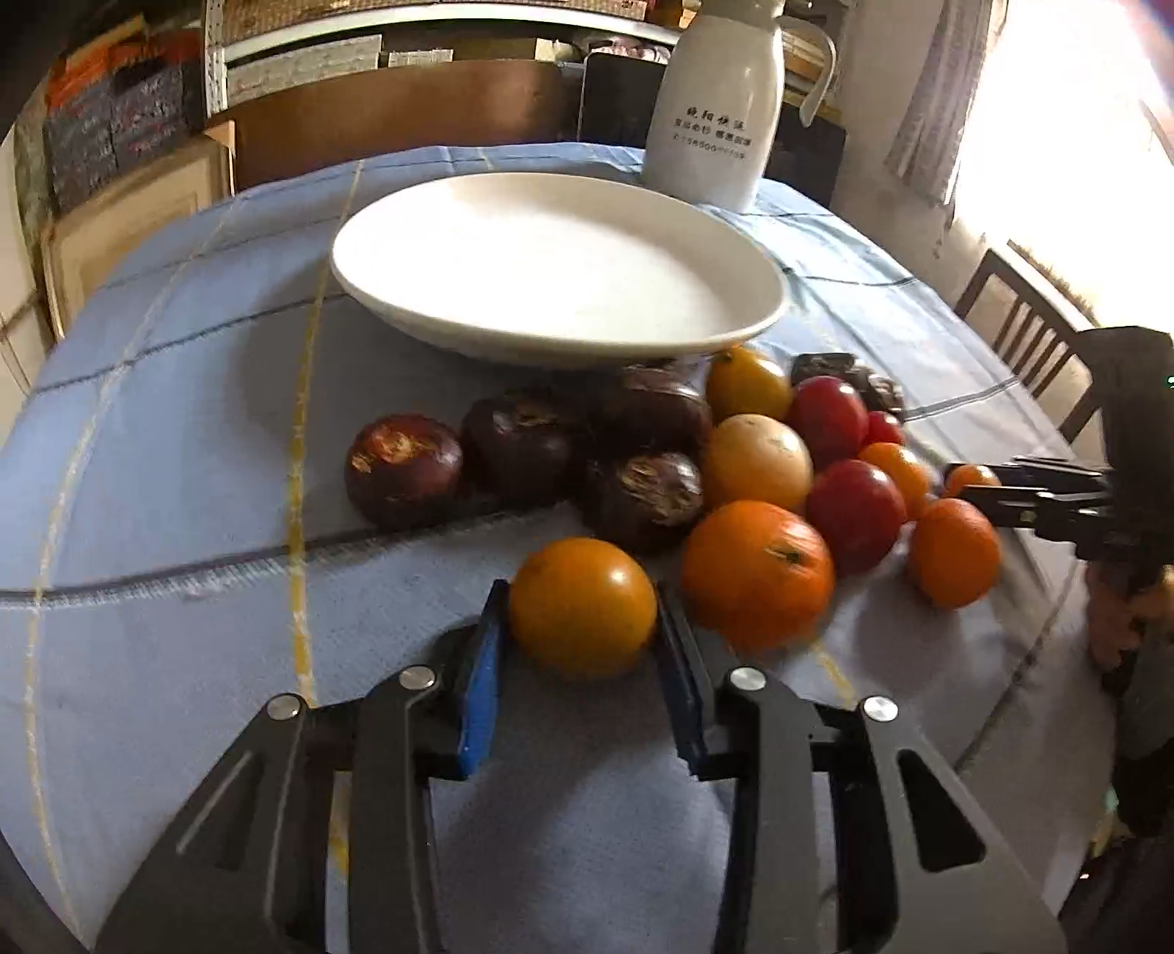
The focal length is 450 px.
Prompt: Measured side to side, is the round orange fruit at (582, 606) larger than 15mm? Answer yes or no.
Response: Yes.

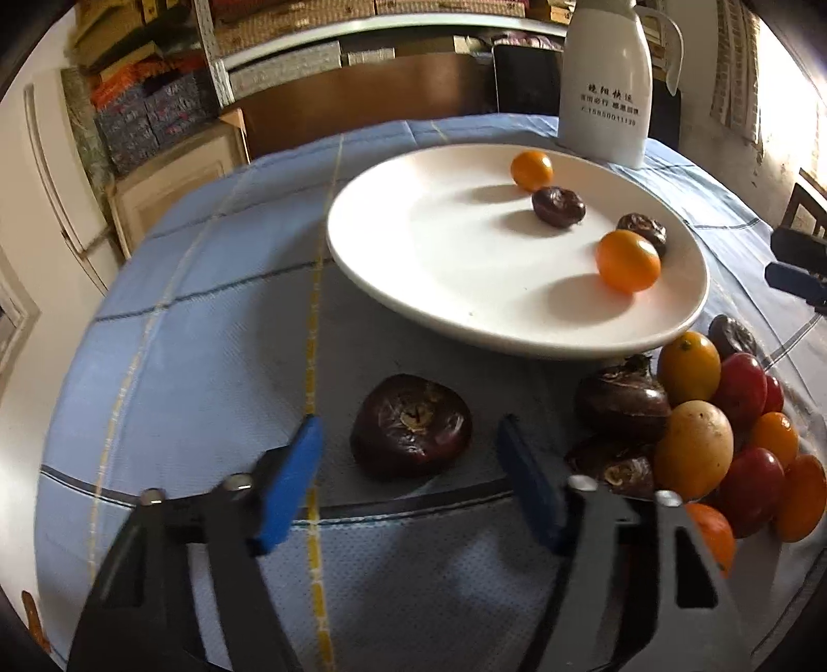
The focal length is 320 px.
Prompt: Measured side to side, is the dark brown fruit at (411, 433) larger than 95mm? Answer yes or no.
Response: No.

